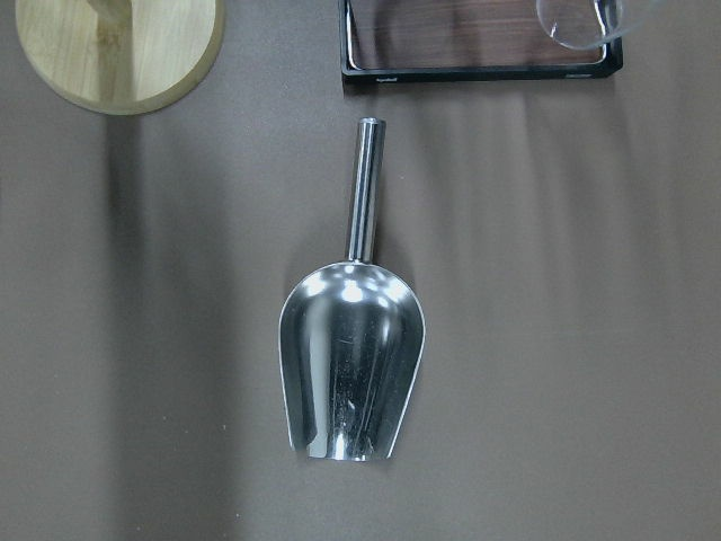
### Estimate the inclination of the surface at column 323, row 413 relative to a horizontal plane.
13°

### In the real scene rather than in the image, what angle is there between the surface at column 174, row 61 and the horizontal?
0°

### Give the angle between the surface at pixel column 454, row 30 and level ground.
2°

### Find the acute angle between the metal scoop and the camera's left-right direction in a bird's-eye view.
89°

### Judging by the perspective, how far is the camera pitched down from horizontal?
86°

